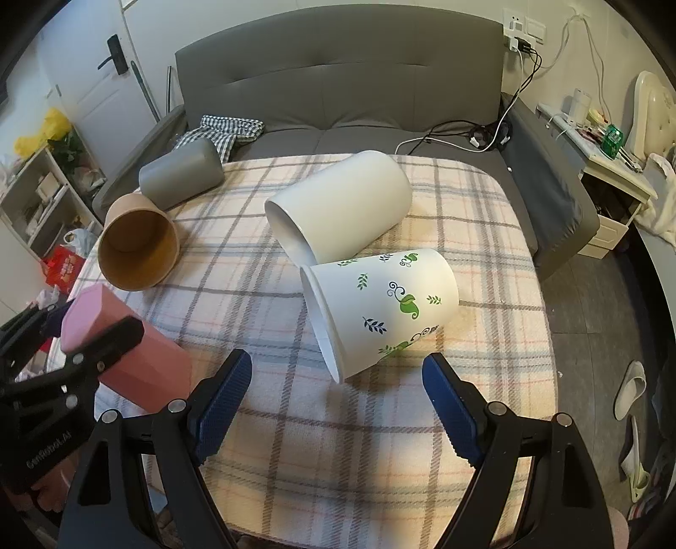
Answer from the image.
Nearer to camera: the surface at 413,456, or the surface at 317,164?
=> the surface at 413,456
When you look at this photo, can you tell me which of the two, the surface at 289,157 or the surface at 132,325, is positioned farther away from the camera that took it?
=> the surface at 289,157
Quick one: depth of the surface at 205,86?
=> 66.7 centimetres
Between the surface at 353,462 and the surface at 238,347, how far is it?
=> 11.6 centimetres
